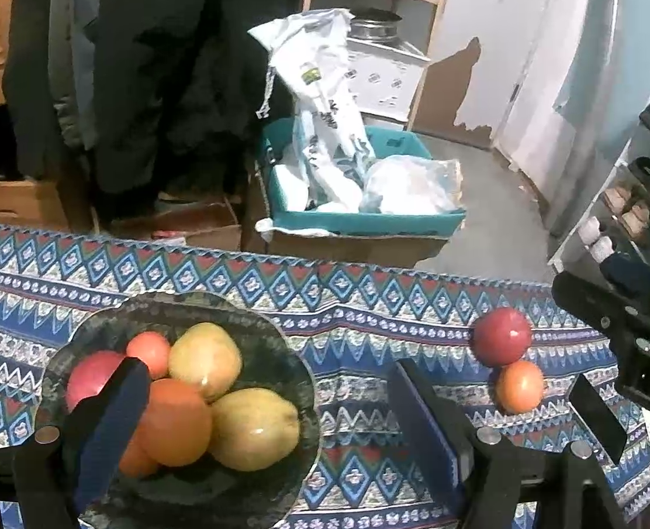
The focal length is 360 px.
Q1. I need to know if the blue patterned cloth at (x=386, y=291) is closer than 200 mm to the camera. Reply YES or NO.
A1. NO

Q2. Using depth, how far is the small orange at (x=521, y=386) from the loose red apple at (x=501, y=336) in mm? No need to be exact. Tell me briefly.
A2. Around 64 mm.

Q3. Depth ordering question: the dark scalloped bowl at (x=269, y=338) in front of the loose red apple at (x=501, y=336) relative to the camera? Reply YES or NO.
A3. YES

Q4. Find the distance between the small orange at (x=521, y=386) and the camera. [mm] No need to be exact. Tell me briefly.
A4. Somewhere near 347 mm.

